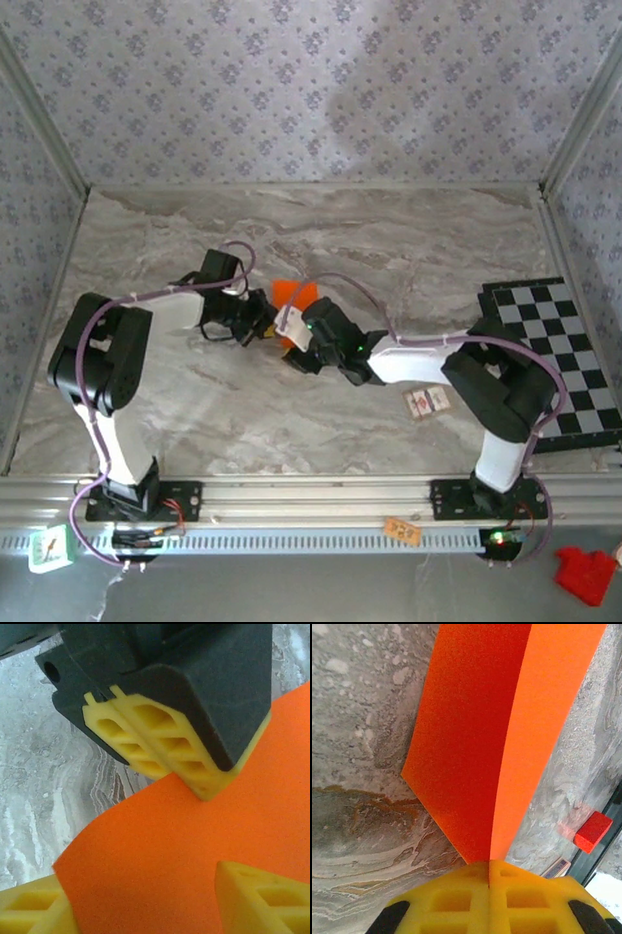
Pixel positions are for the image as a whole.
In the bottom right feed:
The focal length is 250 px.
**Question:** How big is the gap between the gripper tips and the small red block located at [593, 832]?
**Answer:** 33.5 cm from the fingertips.

